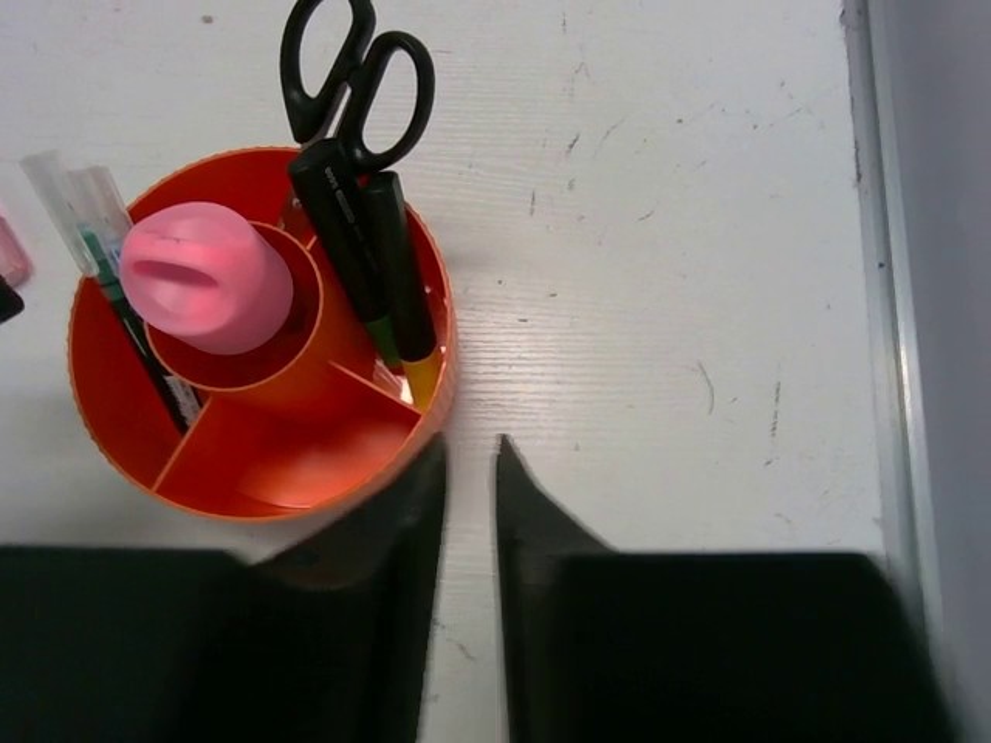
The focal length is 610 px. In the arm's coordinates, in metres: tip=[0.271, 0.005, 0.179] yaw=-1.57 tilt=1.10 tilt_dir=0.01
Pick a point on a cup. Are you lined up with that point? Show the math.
Cup: pixel (233, 493)
Going straight down, the gripper lands at: (485, 481)
Offset right in the image ≈ -0.107 m
Offset up in the image ≈ -0.009 m
Image right, in the arm's axes = (cos(yaw), sin(yaw)) = (cos(-1.57), sin(-1.57)) = (0.001, -1.000)
Image up, in the arm's axes = (-sin(yaw), cos(yaw)) = (1.000, 0.001)
Move = offset right · image right + offset up · image up = -0.107 · (0.001, -1.000) + (-0.009) · (1.000, 0.001) = (-0.009, 0.107) m
Target = tip + move = (0.271, 0.005) + (-0.009, 0.107) = (0.262, 0.112) m
Distance to move = √((-0.009)² + 0.107²) = 0.107 m
Lined up (within 0.02 m)? 0.107 ≥ 0.02, so no
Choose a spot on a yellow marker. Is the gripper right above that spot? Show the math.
Yellow marker: pixel (418, 380)
Going straight down, the gripper lands at: (485, 481)
Offset right in the image ≈ -0.027 m
Offset up in the image ≈ 0.040 m
Image right, in the arm's axes = (cos(yaw), sin(yaw)) = (cos(-1.57), sin(-1.57)) = (0.001, -1.000)
Image up, in the arm's axes = (-sin(yaw), cos(yaw)) = (1.000, 0.001)
Move = offset right · image right + offset up · image up = -0.027 · (0.001, -1.000) + 0.040 · (1.000, 0.001) = (0.040, 0.027) m
Target = tip + move = (0.271, 0.005) + (0.040, 0.027) = (0.311, 0.032) m
Distance to move = √(0.040² + 0.027²) = 0.048 m
Lined up (within 0.02 m)? 0.048 ≥ 0.02, so no
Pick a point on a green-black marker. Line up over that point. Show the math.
Green-black marker: pixel (364, 232)
Going straight down, the gripper lands at: (485, 481)
Offset right in the image ≈ -0.046 m
Offset up in the image ≈ 0.090 m
Image right, in the arm's axes = (cos(yaw), sin(yaw)) = (cos(-1.57), sin(-1.57)) = (0.001, -1.000)
Image up, in the arm's axes = (-sin(yaw), cos(yaw)) = (1.000, 0.001)
Move = offset right · image right + offset up · image up = -0.046 · (0.001, -1.000) + 0.090 · (1.000, 0.001) = (0.090, 0.046) m
Target = tip + move = (0.271, 0.005) + (0.090, 0.046) = (0.361, 0.051) m
Distance to move = √(0.090² + 0.046²) = 0.101 m
Already lined up (within 0.02 m)? 0.101 ≥ 0.02, so no
